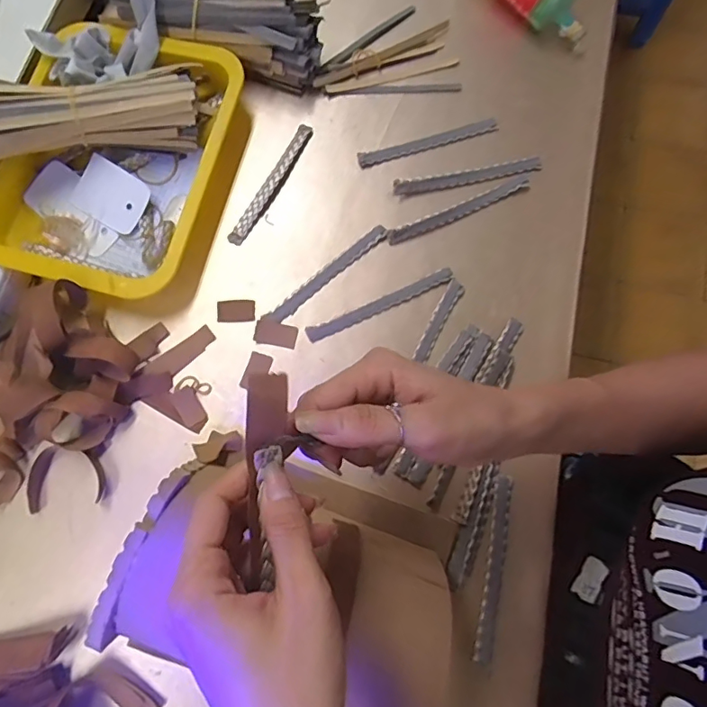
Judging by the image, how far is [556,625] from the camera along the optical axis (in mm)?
422

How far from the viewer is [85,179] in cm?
46.5

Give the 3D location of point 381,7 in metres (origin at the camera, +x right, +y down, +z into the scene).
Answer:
(0.030, -0.380, 0.550)

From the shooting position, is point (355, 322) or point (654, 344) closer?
point (355, 322)

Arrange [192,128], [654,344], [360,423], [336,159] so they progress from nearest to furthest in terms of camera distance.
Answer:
[360,423] < [192,128] < [336,159] < [654,344]

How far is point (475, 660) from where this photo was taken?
402 mm

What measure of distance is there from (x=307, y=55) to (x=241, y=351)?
0.946 ft

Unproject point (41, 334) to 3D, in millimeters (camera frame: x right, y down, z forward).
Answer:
(-241, -15, 382)

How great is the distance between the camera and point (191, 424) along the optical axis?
43.3cm

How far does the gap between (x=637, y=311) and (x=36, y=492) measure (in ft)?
4.17

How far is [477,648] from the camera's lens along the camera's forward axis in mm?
406

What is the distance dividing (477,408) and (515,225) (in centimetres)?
27.2

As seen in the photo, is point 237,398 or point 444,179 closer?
point 237,398

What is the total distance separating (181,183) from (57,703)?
1.407 ft

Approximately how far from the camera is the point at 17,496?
411 mm

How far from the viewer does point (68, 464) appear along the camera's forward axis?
0.42 m

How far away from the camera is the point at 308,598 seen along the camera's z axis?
21.3cm

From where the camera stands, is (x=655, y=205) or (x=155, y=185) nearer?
(x=155, y=185)

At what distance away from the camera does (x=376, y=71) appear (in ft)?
1.68

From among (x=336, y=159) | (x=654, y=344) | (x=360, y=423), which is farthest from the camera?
(x=654, y=344)

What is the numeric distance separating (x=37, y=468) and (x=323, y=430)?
0.977ft

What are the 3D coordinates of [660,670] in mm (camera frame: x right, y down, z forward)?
(143, 148, 263)

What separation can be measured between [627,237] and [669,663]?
4.072ft
